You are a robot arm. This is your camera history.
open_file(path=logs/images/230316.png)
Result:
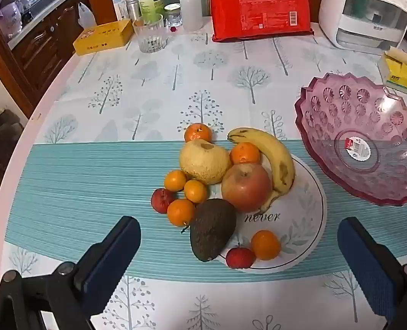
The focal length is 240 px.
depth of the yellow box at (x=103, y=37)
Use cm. Around 58 cm.
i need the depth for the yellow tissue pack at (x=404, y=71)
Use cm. Around 39 cm.
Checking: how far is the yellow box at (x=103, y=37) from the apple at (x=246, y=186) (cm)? Around 61 cm.
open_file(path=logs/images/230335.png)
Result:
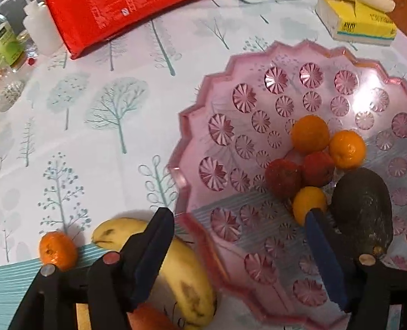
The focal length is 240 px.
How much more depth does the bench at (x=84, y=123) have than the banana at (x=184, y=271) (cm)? Around 11 cm.
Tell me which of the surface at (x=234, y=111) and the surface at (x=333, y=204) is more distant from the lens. The surface at (x=234, y=111).
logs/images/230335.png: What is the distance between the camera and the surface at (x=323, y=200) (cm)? Around 18 cm.
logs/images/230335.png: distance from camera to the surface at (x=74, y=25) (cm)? Around 30 cm.
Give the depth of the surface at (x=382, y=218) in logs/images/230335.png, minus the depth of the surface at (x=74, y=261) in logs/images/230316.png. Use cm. -17 cm.
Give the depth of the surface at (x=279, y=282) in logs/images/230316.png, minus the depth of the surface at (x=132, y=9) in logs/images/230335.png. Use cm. -5 cm.
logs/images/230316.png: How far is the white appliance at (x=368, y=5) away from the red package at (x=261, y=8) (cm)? Around 29 cm.
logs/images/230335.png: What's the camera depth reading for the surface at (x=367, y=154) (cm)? Around 22 cm.
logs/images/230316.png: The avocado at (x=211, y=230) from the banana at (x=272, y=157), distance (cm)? Around 15 cm.
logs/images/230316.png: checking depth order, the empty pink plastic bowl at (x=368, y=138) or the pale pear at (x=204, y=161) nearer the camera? The pale pear.
